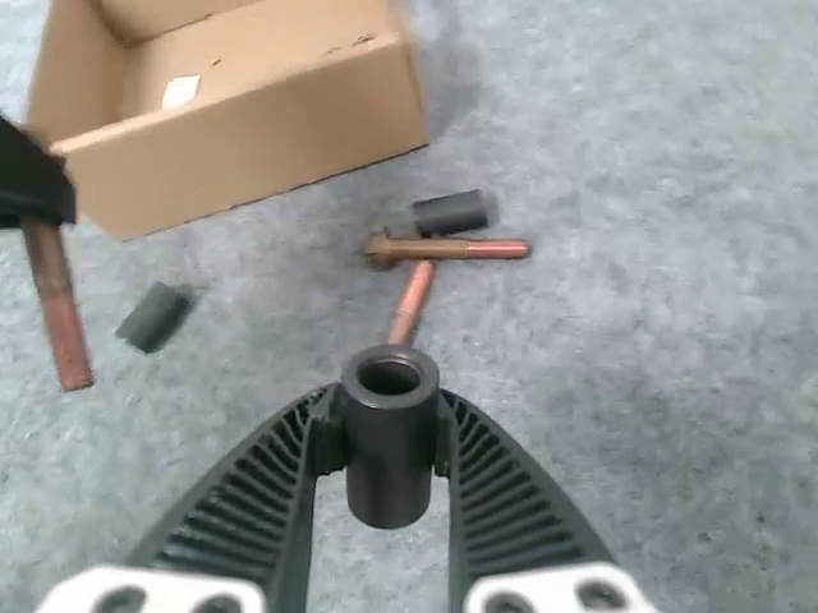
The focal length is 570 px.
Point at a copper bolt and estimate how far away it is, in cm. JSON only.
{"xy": [385, 249], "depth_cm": 27.1}
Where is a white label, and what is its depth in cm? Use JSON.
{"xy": [183, 88], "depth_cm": 37.3}
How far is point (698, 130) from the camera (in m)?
0.28
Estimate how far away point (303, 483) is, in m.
0.10
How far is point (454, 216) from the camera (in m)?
0.27
